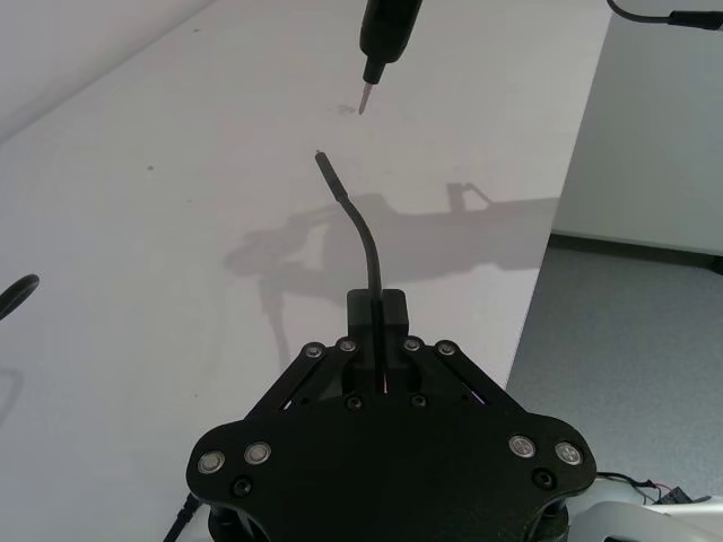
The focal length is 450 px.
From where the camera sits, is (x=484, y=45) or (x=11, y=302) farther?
(x=484, y=45)

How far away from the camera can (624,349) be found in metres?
1.057

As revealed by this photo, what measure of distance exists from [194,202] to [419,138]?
0.642ft

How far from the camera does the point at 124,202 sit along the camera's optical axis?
365mm

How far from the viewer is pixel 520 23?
50.5 centimetres

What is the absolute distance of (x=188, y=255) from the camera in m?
0.322

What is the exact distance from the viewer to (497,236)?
30.8 centimetres

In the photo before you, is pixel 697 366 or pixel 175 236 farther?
pixel 697 366

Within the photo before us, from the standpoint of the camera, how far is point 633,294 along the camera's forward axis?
1.151 meters

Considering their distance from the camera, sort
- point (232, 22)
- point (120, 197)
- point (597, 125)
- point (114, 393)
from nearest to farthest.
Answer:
point (114, 393) < point (120, 197) < point (232, 22) < point (597, 125)

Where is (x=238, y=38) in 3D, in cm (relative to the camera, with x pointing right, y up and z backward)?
(-15.1, 29.1, -54.2)

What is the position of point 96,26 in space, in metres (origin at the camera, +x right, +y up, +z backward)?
(-0.304, 0.286, -0.505)

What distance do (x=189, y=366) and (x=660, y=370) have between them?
1102 millimetres

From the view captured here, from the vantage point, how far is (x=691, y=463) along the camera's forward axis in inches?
35.11

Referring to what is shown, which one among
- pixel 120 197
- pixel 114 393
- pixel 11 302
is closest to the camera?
pixel 114 393

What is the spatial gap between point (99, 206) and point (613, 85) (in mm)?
975

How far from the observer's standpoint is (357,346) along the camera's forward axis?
150 millimetres

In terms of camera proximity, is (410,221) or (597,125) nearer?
(410,221)

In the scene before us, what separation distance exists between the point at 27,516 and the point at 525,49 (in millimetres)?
553

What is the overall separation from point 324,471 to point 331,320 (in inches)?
7.23

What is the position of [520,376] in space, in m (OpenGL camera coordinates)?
(0.371, -0.236, -1.044)

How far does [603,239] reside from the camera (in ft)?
4.146

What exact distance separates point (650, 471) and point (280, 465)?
41.58 inches
